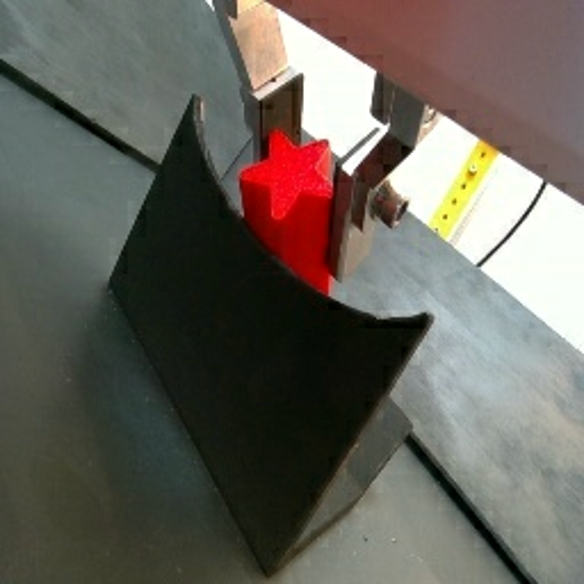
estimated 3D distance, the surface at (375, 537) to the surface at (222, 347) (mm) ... 102
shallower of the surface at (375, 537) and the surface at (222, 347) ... surface at (222, 347)
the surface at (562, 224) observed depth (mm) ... 463
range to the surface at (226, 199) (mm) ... 134
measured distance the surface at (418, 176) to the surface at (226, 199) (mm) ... 492
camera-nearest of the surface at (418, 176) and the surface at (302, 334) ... surface at (302, 334)
